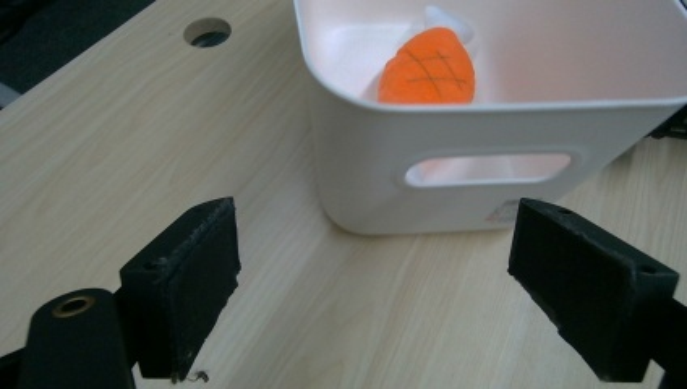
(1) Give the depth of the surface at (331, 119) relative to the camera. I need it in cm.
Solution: The camera is 16.3 cm from the surface at (331, 119).
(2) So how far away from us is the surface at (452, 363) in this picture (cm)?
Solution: Somewhere near 22.7 cm.
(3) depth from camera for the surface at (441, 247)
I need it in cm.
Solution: The surface at (441, 247) sits about 26.5 cm away.
